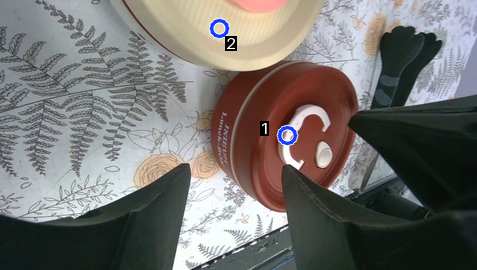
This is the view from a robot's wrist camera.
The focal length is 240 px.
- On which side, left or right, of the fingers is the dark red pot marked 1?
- Easy: right.
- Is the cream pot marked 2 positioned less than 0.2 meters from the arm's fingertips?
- yep
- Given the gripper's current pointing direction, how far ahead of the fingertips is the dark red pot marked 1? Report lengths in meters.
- 0.021 meters.
